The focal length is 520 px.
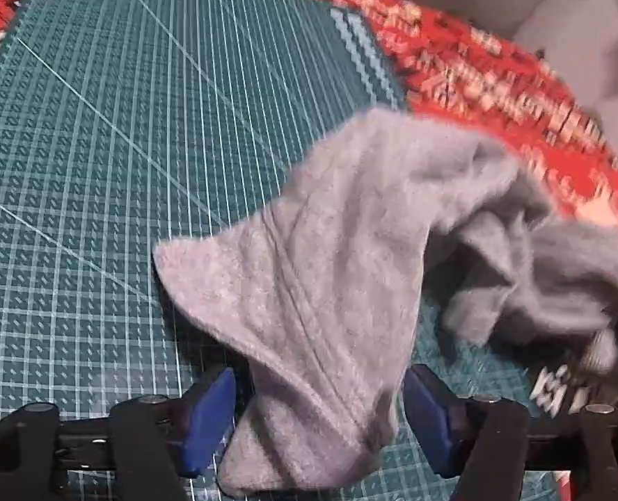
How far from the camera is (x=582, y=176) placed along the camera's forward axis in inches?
18.81

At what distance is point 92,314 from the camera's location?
7.58 inches

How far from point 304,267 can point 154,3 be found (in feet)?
0.88

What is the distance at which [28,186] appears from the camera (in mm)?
211

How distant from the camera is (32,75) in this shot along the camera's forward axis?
24.9cm

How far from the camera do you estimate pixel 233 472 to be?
16.7 cm

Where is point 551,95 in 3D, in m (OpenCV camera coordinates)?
(0.309, -0.200, 0.590)

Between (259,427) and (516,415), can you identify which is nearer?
(516,415)

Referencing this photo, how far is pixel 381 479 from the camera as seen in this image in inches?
7.91

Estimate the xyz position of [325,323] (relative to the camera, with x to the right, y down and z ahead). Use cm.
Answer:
(0.5, 2.4, 17.3)

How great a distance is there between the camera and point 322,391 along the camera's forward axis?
162 mm

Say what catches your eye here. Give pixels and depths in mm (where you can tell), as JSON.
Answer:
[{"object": "green cutting mat", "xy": [114, 161], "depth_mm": 240}, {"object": "crumpled grey knit sweater", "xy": [358, 224]}]

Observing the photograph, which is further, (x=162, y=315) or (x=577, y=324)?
(x=577, y=324)

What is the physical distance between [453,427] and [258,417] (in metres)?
0.09

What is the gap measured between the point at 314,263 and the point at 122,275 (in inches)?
3.29

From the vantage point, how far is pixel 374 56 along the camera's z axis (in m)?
0.42

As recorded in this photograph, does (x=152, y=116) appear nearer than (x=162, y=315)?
No

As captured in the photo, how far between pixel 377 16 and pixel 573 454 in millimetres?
495
